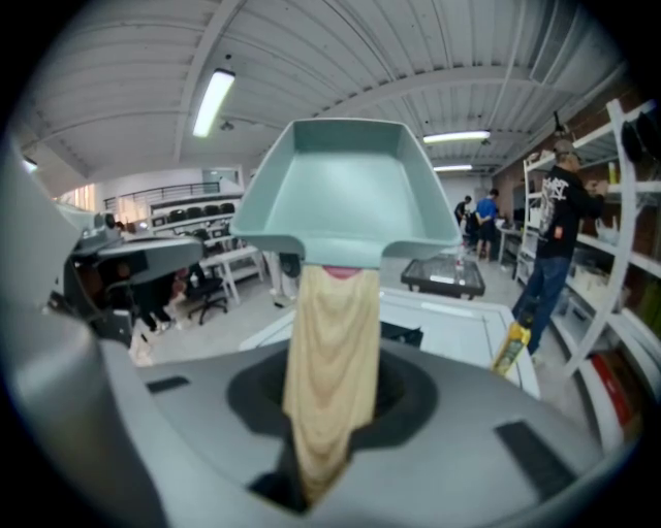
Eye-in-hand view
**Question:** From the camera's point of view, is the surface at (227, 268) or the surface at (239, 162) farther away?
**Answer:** The surface at (239, 162).

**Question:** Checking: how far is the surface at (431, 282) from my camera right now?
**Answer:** About 1.04 metres from the camera.

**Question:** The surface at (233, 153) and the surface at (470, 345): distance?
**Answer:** Estimated: 4.62 metres.

